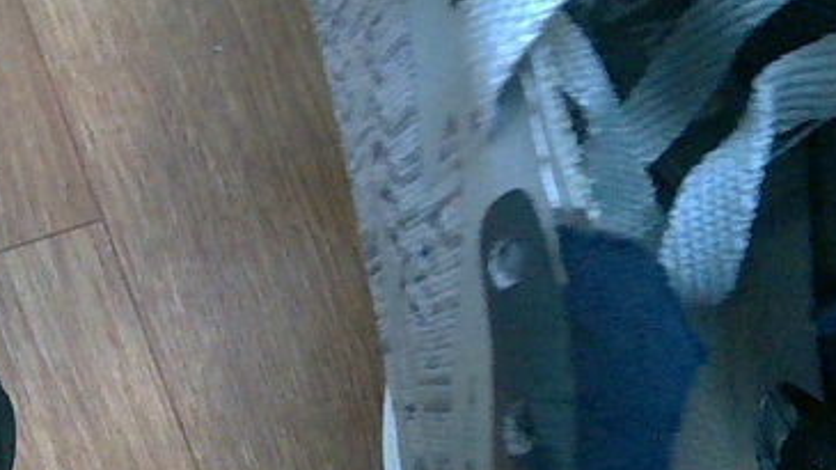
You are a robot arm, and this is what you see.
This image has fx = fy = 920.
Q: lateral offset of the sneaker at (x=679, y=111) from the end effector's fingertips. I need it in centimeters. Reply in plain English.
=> The TCP must translate sideways to align with the sneaker at (x=679, y=111), by 2.9 cm right.
